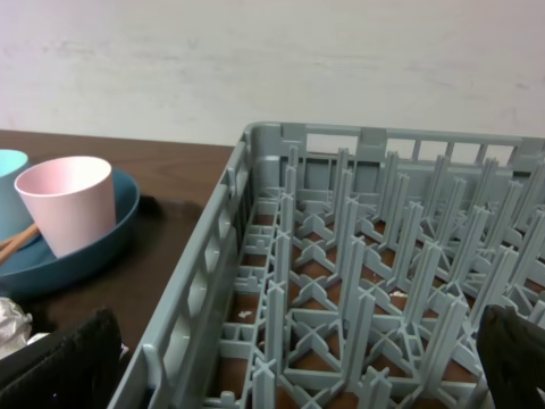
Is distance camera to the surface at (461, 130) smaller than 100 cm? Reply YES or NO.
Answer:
YES
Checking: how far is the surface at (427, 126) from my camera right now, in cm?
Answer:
approximately 56.4 cm
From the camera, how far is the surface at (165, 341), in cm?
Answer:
approximately 18.1 cm
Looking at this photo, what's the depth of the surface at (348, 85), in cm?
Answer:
approximately 55.2 cm
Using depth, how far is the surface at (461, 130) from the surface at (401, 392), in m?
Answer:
approximately 0.449 m
